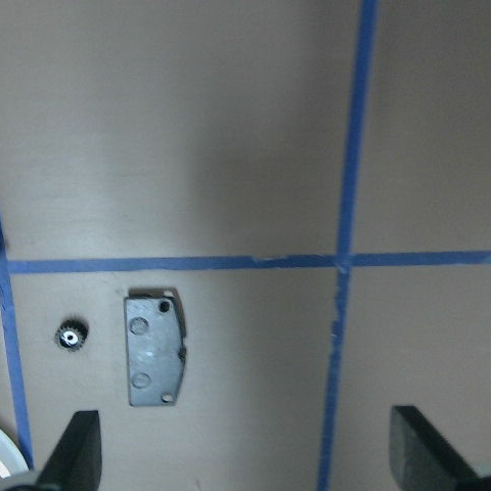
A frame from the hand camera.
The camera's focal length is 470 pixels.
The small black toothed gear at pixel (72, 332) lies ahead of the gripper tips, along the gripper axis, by 0.178 m.
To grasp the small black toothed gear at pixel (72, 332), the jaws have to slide left.
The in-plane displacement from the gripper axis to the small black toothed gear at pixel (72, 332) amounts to 0.108 m left and 0.023 m down.
